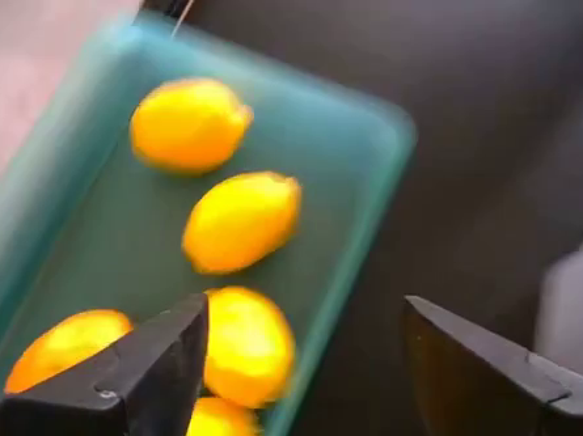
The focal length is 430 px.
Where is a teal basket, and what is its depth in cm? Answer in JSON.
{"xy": [68, 249], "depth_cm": 25.5}
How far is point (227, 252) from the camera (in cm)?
21.2
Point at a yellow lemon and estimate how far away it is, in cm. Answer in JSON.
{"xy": [190, 119], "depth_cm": 22.4}
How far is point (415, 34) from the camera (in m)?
0.284
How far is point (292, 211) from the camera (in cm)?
21.7
